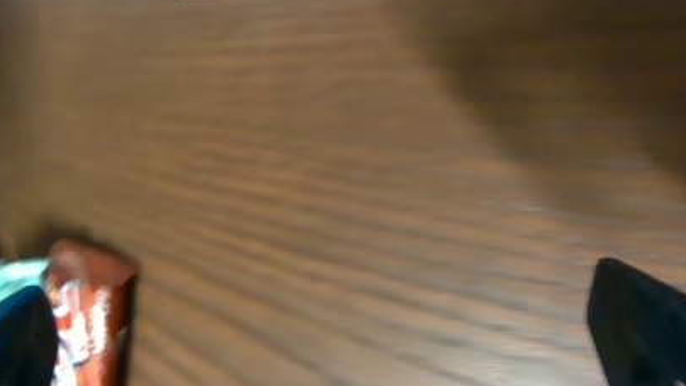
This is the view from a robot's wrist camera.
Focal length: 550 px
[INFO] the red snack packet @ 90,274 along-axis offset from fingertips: 11.6 centimetres
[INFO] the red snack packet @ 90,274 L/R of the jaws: left
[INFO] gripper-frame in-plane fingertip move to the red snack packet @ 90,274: 9.4 centimetres to the left; 8.8 centimetres down
